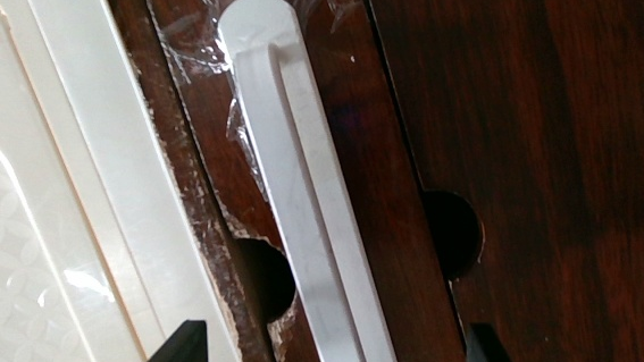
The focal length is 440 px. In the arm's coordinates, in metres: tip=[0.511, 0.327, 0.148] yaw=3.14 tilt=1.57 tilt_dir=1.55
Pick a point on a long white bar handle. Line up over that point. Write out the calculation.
Long white bar handle: pixel (301, 204)
Spot straight below the gripper: (359, 299)
Gap right in the image ≈ -0.042 m
Gap up in the image ≈ 0.010 m
Image right, in the arm's axes = (cos(yaw), sin(yaw)) = (cos(3.14), sin(3.14)) = (-1.000, 0.002)
Image up, in the arm's axes = (-sin(yaw), cos(yaw)) = (-0.002, -1.000)
Move = gap right * image right + gap up * image up = -0.042 * (-1.000, 0.002) + 0.010 * (-0.002, -1.000) = (0.042, -0.010) m
New position = tip + move = (0.511, 0.327) + (0.042, -0.010) = (0.553, 0.317) m
Length of the move = sqrt(0.042^2 + (-0.010)^2) = 0.043 m
Lined up before moving (within 0.02 m)? 0.043 >= 0.02, so no
